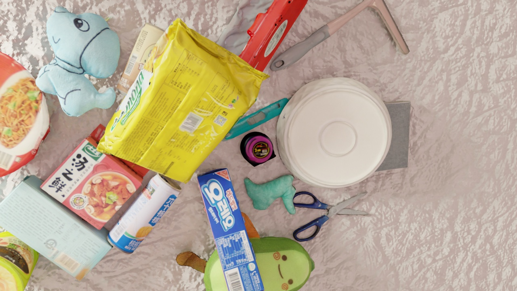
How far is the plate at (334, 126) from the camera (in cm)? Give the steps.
Opposite edges: (276, 135), (392, 135)
True size across the view ~ 20.4 cm
Size in pixels = 392 - 276 = 116 px
Focal length ~ 370 px
Distance from the camera = focal length * true size / size in pixels = 370 * 20.4 / 116 = 65.1 cm
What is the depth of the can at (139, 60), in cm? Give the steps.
Opposite edges: (155, 26), (117, 89)
True size across the view ~ 11.6 cm
Size in pixels = sqrt((155 - 117)**2 + (89 - 26)**2) = 74 px
Distance from the camera = focal length * true size / size in pixels = 370 * 11.6 / 74 = 58.0 cm
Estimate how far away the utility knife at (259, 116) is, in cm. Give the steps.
Opposite edges: (222, 140), (288, 99)
True size across the view ~ 13.7 cm
Size in pixels = sqrt((288 - 222)**2 + (140 - 99)**2) = 78 px
Distance from the camera = focal length * true size / size in pixels = 370 * 13.7 / 78 = 65.0 cm
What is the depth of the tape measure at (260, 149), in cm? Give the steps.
Opposite edges: (248, 133), (263, 163)
True size across the view ~ 5.9 cm
Size in pixels = sqrt((263 - 248)**2 + (163 - 133)**2) = 34 px
Distance from the camera = focal length * true size / size in pixels = 370 * 5.9 / 34 = 64.2 cm
